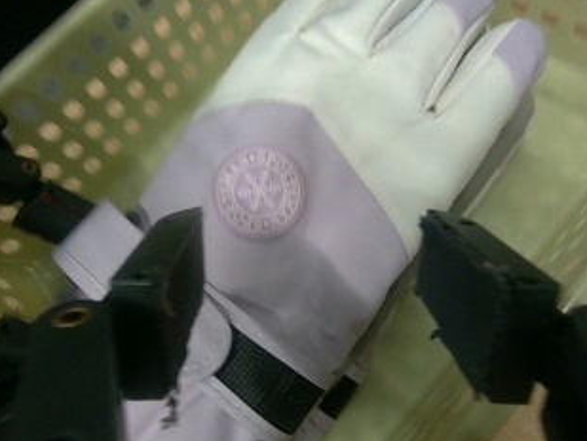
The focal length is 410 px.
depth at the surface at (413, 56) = 0.14 m
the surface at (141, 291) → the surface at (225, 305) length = 0.04 m
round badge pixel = (257, 194)
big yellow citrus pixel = no big yellow citrus visible
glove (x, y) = (297, 194)
